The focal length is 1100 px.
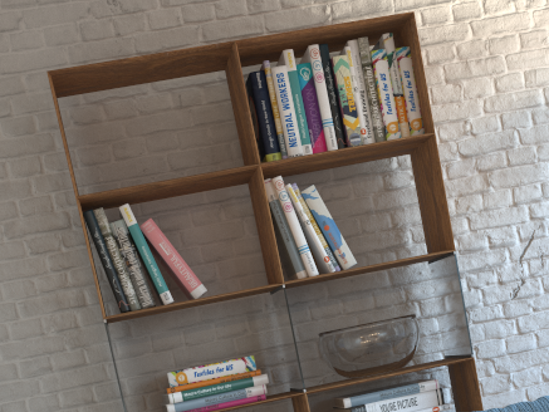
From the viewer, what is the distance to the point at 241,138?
4379 mm

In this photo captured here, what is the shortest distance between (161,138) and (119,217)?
34cm

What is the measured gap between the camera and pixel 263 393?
13.4 ft

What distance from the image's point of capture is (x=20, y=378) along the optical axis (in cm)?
430

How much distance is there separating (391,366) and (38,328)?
1.38 metres

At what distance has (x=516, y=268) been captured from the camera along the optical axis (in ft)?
15.1

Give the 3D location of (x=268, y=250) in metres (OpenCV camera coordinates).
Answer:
(-0.02, 0.16, 4.23)

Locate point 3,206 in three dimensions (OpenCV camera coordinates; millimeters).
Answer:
(-1033, 12, 4384)

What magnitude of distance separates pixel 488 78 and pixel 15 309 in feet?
6.89

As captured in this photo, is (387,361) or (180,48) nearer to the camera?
(387,361)

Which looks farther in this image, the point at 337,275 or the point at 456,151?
the point at 456,151

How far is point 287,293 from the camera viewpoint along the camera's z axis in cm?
447

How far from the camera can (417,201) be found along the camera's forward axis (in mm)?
4597

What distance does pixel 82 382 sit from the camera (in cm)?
432

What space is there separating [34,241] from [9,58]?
0.67 meters

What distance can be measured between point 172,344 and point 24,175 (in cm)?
84

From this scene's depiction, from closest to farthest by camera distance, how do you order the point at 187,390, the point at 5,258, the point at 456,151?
the point at 187,390, the point at 5,258, the point at 456,151

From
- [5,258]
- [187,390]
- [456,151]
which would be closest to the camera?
[187,390]

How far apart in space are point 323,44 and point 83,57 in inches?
36.6

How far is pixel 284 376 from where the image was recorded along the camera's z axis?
174 inches

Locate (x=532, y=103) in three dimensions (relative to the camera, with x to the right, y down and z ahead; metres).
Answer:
(1.05, -0.40, 4.72)

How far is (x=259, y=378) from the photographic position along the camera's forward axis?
408cm

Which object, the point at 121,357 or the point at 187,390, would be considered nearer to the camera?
the point at 187,390
